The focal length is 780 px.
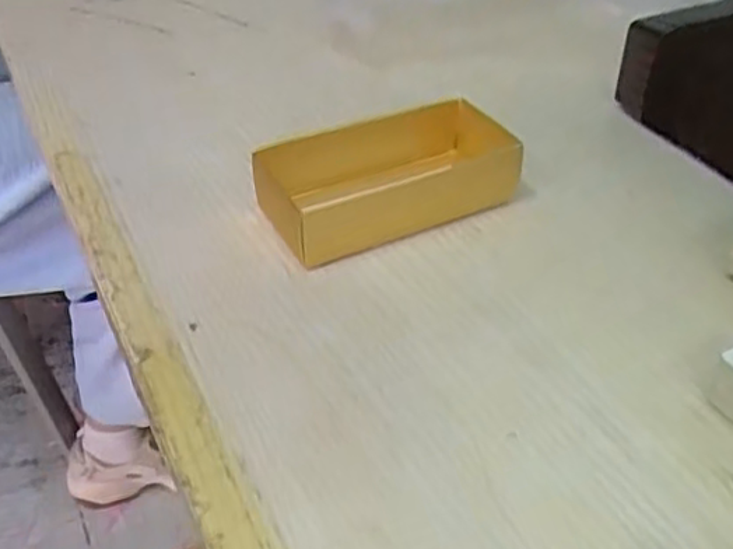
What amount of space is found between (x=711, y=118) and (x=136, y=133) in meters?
0.301

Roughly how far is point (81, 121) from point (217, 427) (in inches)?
9.60

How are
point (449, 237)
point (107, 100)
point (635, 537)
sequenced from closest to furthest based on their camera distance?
1. point (635, 537)
2. point (449, 237)
3. point (107, 100)

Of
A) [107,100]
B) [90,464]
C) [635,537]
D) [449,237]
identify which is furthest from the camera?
[90,464]

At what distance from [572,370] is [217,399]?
5.25 inches

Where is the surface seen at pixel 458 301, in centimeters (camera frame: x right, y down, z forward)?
(3.8, 1.1, 32.6)

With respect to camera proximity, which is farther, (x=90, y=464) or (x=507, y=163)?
(x=90, y=464)

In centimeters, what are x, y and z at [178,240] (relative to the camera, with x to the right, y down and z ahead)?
(-8.8, -1.6, 36.4)

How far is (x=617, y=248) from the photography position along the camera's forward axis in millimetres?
351

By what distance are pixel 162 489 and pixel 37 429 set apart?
0.245m

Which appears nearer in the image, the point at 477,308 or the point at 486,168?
the point at 477,308

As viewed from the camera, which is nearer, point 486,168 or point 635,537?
point 635,537

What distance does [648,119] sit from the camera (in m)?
0.424

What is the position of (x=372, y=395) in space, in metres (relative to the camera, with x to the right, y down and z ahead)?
(0.002, 0.044, 0.285)

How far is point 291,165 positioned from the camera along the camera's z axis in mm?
375

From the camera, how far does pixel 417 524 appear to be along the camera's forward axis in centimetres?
24.7

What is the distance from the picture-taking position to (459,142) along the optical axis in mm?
400

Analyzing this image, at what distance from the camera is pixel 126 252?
349mm

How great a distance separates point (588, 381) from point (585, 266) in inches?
2.71

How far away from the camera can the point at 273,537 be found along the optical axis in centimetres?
24.2

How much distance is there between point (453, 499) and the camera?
25.4cm

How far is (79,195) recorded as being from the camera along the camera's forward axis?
0.383 meters

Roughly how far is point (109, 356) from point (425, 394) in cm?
69.4
